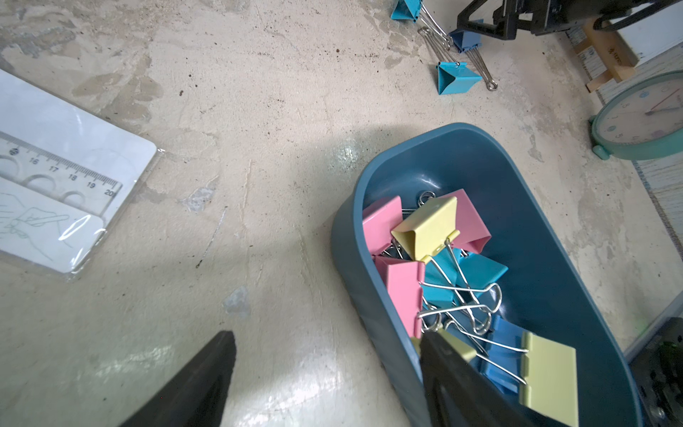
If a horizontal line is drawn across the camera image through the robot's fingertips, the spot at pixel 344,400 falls below it.
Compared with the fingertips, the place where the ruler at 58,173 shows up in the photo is higher.
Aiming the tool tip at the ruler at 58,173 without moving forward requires 15.0 centimetres to the left and 4.5 centimetres up.
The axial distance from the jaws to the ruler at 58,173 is 6.2 centimetres.
